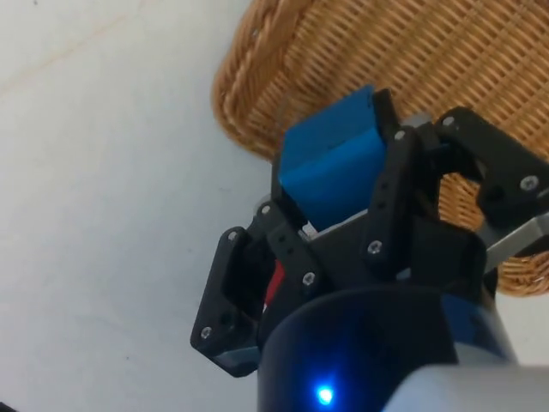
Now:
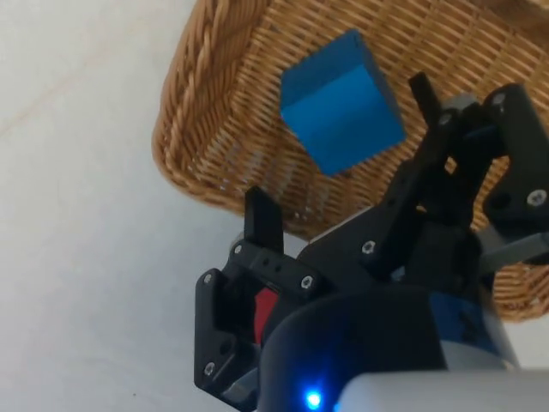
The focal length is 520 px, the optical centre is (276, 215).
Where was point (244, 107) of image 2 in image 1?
[296, 62]
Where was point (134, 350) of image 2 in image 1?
[134, 306]
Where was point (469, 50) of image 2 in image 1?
[516, 31]
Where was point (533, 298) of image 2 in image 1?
[539, 275]
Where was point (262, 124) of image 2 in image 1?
[309, 81]
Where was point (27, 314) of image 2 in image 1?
[31, 260]
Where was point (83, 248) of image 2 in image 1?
[103, 195]
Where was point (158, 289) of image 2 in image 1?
[171, 245]
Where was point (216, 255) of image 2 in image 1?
[236, 214]
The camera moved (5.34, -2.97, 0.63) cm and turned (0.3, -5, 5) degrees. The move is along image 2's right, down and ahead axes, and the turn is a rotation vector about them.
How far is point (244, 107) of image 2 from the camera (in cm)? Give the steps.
Match in image 1: (296, 62)
Lens distortion: small
Corrected for the turn = (296, 62) rotated by (-0.3, 5, -5) degrees = (328, 61)
Shift in x = 328 - 244 = 84 px
Pixels from centre = 328 - 276 = 52 px
Depth = (focal length × move right - pixels from centre × move ahead) / shift = (520 × 5.34 - 52 × 0.63) / 84 = (2776.8 - 32.76) / 84 = 2744.04 / 84 = 32.7 cm
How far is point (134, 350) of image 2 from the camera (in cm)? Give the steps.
Match in image 1: (134, 306)
Lens distortion: small
Corrected for the turn = (134, 306) rotated by (-0.3, 5, -5) degrees = (190, 317)
Shift in x = 190 - 134 = 56 px
Pixels from centre = 190 - 276 = -86 px
Depth = (focal length × move right - pixels from centre × move ahead) / shift = (520 × 5.34 - (-86) × 0.63) / 56 = (2776.8 - (-54.18)) / 56 = 2830.98 / 56 = 50.6 cm
